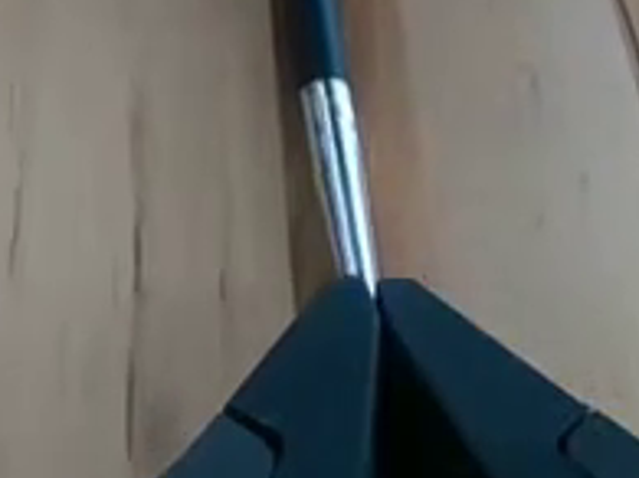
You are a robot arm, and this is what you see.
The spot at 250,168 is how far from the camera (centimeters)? 12.4 cm
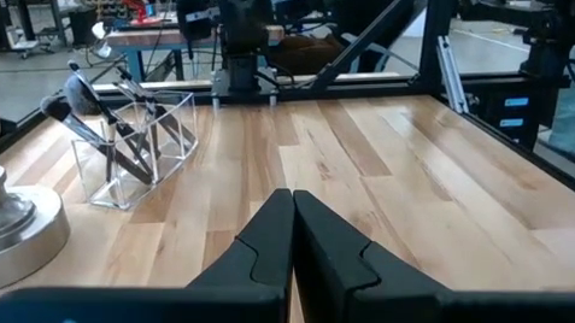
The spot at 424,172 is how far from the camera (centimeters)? 48.9 cm
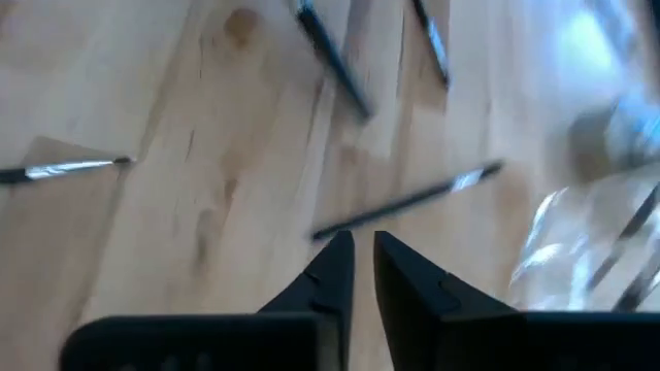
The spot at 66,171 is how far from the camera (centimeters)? 14.5 cm
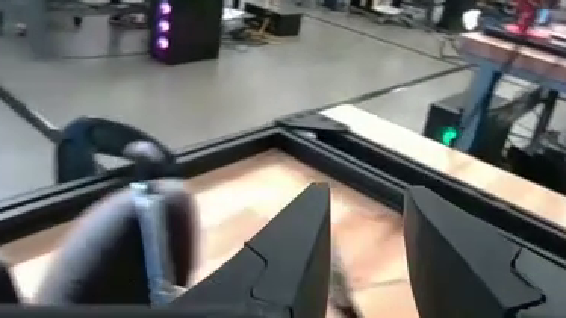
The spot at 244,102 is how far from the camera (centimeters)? 274.2 cm
